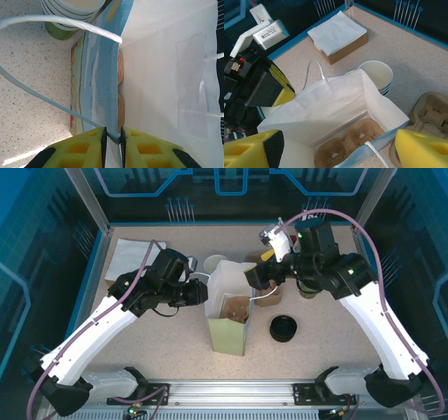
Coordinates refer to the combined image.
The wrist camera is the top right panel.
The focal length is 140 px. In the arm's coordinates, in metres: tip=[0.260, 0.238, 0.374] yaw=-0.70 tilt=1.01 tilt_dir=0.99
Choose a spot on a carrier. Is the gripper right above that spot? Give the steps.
Carrier: pixel (346, 141)
Spot straight below the gripper: (353, 150)
Offset right in the image ≈ -0.038 m
Offset up in the image ≈ 0.044 m
Image right, in the arm's axes = (cos(yaw), sin(yaw)) = (cos(-0.70), sin(-0.70)) = (0.765, -0.644)
Image up, in the arm's axes = (-sin(yaw), cos(yaw)) = (0.644, 0.765)
Move = offset right × image right + offset up × image up = -0.038 × (0.765, -0.644) + 0.044 × (0.644, 0.765) = (-0.001, 0.058) m
New position = tip + move = (0.260, 0.238) + (-0.001, 0.058) = (0.259, 0.296) m
Distance to move = √((-0.001)² + 0.058²) = 0.058 m
Lined up (within 0.02 m)? 0.058 ≥ 0.02, so no
